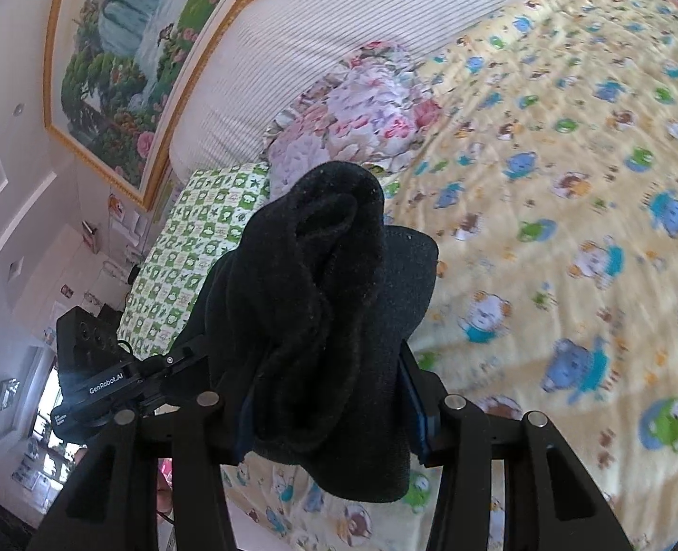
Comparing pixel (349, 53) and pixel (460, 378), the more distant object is pixel (349, 53).
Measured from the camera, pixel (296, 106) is 0.576 meters away.
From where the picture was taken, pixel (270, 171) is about 0.619 meters away.
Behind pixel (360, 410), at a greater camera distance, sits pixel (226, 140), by 0.606 meters.
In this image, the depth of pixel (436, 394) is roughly 0.084 meters.
